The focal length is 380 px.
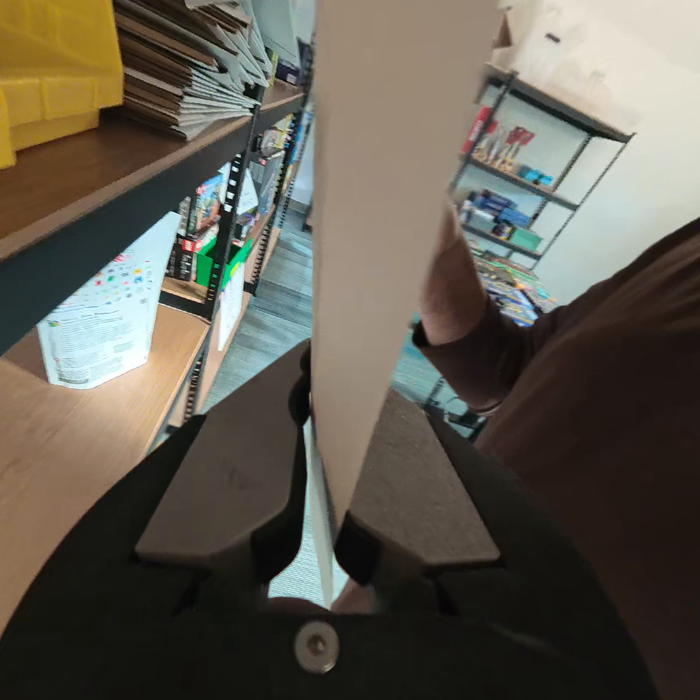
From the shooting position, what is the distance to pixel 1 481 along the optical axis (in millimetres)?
531

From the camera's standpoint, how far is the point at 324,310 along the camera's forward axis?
72 mm

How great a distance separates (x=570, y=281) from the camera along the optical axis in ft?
16.381

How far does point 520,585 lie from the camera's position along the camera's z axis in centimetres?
6.0

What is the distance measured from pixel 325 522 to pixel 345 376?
0.158 ft

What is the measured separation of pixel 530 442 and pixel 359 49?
0.299m

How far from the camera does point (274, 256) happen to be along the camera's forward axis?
3.225 meters

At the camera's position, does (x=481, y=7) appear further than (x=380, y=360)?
No

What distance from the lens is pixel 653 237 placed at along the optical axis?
4.700m

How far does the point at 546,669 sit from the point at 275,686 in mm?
34

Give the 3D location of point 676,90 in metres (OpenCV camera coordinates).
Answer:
(2.972, -2.350, 3.998)

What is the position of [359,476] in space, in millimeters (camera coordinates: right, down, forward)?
(2, 26, 77)

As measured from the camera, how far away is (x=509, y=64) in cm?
351.6

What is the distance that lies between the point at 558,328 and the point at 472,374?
0.102 meters

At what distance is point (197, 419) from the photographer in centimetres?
9.0

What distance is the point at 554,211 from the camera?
4545mm

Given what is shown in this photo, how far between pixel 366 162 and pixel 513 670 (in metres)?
0.068

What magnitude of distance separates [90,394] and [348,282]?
2.766 ft

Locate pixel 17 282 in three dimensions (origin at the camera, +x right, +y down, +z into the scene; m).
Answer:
(-0.179, -0.035, 0.195)
